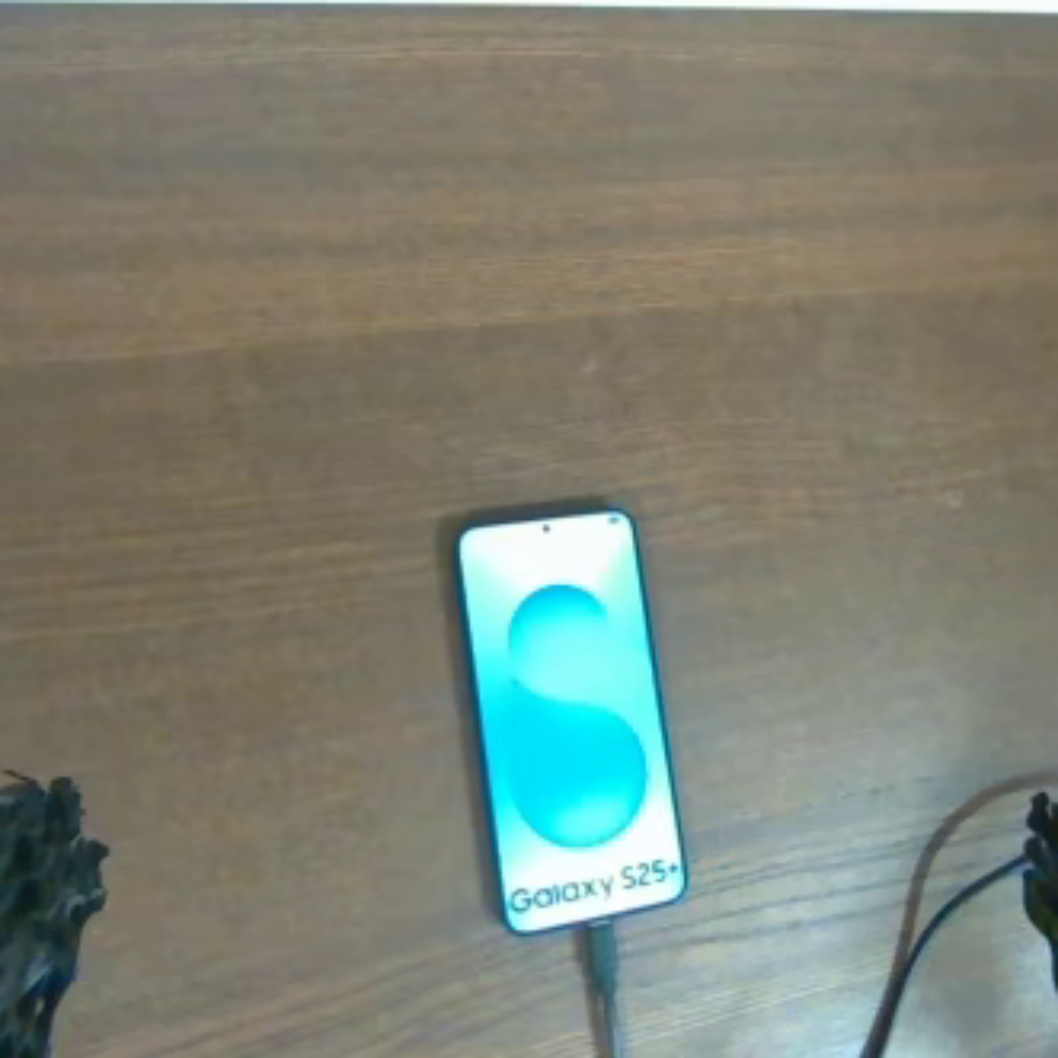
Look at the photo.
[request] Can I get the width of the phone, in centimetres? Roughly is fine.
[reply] About 7 cm across.
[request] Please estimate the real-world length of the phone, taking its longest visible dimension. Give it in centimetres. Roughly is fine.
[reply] I'd put the phone at 16 cm.
